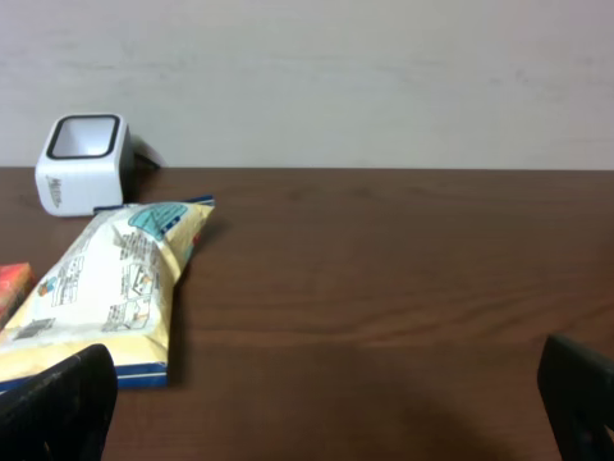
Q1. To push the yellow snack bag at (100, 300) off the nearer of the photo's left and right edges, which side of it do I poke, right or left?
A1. right

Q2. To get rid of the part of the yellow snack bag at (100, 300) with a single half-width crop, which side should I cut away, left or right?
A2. left

